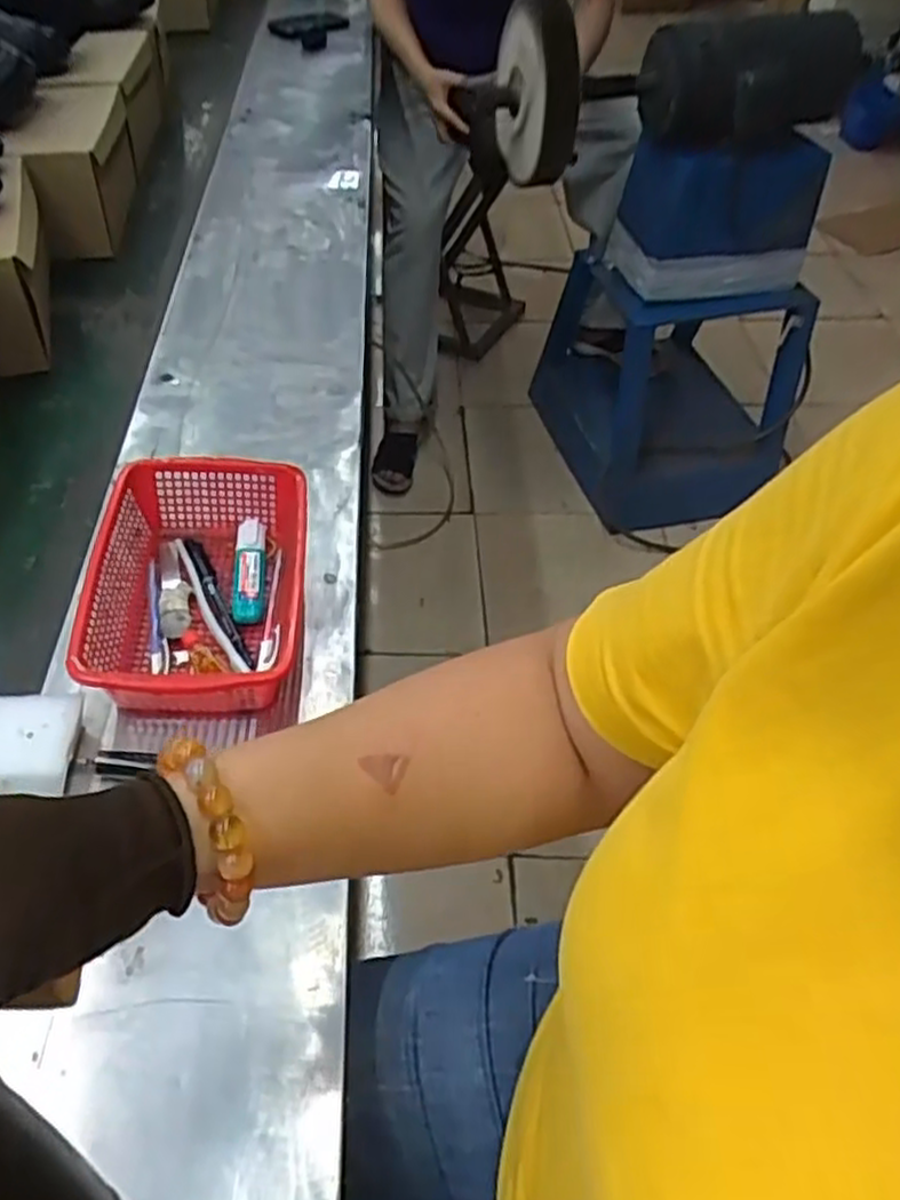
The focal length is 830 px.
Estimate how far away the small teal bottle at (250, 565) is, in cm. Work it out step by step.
Opposite edges: (248, 517), (246, 626)
True size ≈ 8.7 cm
Size in pixels = √((248 − 246)² + (626 − 517)²) = 109 px
Depth = focal length × true size / size in pixels = 830 × 8.7 / 109 = 66.2 cm
